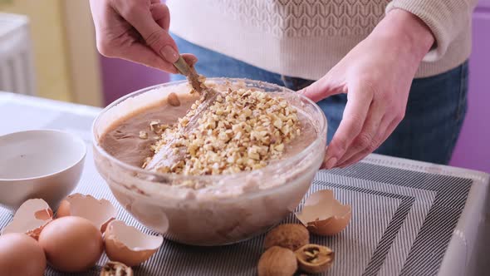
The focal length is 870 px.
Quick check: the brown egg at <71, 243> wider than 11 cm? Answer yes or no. No
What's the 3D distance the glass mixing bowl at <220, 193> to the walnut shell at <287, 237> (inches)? roughly 3.4 in
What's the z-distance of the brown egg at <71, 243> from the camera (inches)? 28.7 in from the camera.
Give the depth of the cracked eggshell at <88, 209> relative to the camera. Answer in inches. 31.7 in.
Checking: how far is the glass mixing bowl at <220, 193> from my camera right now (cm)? That's 71.2 cm.
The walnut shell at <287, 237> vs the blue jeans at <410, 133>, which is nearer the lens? The walnut shell, by the look of it.
